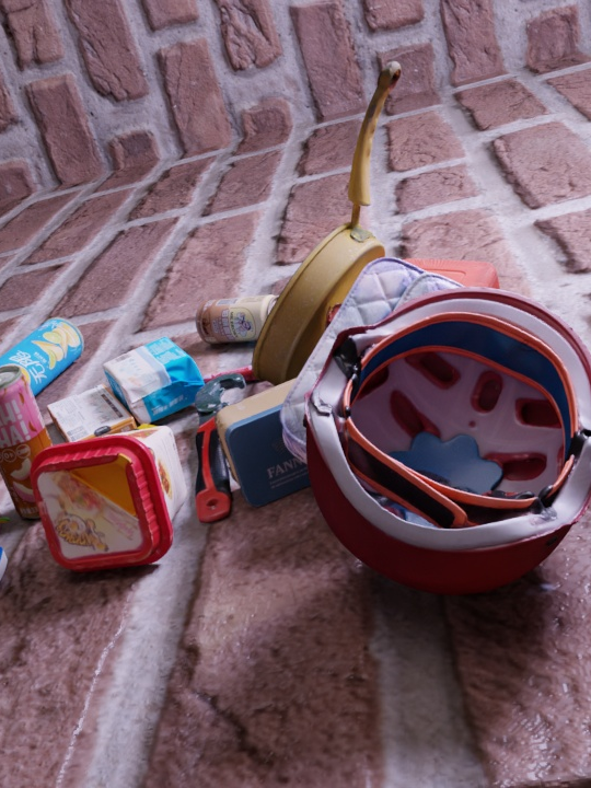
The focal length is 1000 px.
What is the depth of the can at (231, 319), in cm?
130.6
